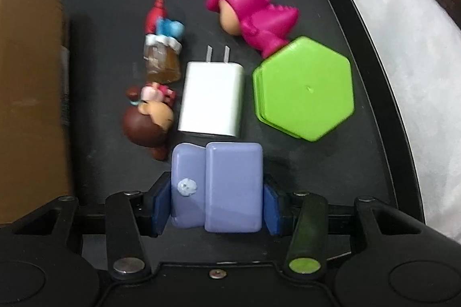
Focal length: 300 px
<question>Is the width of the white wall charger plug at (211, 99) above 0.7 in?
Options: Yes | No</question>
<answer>Yes</answer>
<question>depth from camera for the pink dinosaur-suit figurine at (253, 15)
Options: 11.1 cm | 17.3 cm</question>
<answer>17.3 cm</answer>
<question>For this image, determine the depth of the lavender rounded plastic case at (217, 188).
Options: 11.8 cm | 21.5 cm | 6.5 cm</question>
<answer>11.8 cm</answer>
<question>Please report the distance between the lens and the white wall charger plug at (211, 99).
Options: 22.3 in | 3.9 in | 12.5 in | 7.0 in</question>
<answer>7.0 in</answer>
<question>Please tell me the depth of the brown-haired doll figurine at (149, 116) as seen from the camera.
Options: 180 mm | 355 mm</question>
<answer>180 mm</answer>
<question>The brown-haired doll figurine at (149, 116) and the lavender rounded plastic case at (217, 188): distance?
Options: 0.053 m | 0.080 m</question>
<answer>0.080 m</answer>
